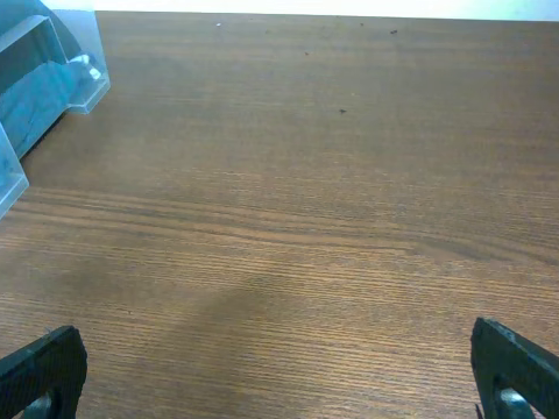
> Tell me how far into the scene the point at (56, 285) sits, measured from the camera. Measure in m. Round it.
Maybe 0.25 metres.
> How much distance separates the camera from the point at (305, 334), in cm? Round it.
The depth is 23 centimetres.
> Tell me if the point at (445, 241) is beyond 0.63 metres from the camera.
nope
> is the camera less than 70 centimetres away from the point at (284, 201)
yep
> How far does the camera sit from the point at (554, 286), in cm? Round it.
Around 25 centimetres.
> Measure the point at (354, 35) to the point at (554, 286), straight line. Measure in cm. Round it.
The distance is about 39 centimetres.
